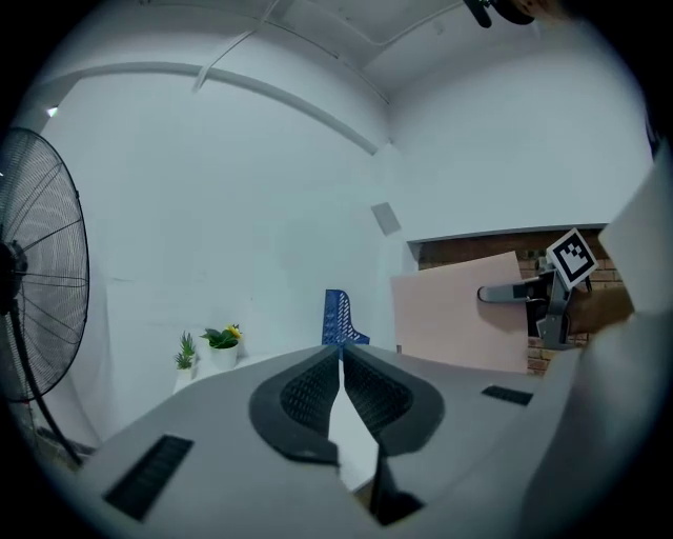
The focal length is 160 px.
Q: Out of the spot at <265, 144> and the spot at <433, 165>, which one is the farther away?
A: spot at <433, 165>
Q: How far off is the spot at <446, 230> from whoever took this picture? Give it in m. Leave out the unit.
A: 0.857
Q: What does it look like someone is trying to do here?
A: It isn't clear what the task is, as the gripper in front doesn't seem to be holding anything.
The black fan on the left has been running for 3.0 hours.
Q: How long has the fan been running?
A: 3.0 hours
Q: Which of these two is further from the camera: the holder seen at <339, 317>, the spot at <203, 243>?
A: holder seen at <339, 317>
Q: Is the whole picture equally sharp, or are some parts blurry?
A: The middle is fairly clear, but the far right side is blurry and the corners are black from the fisheye lens.
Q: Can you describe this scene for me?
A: This is a fisheye view from a gripper in a room with plain white walls, with dark gripper fingers in the foreground. A large black fan stands on the left, with two small potted plants and a blue perforated object further back. On the right there is a pale pink panel, some brickwork and another gripper-like device carrying a square black-and-white marker.
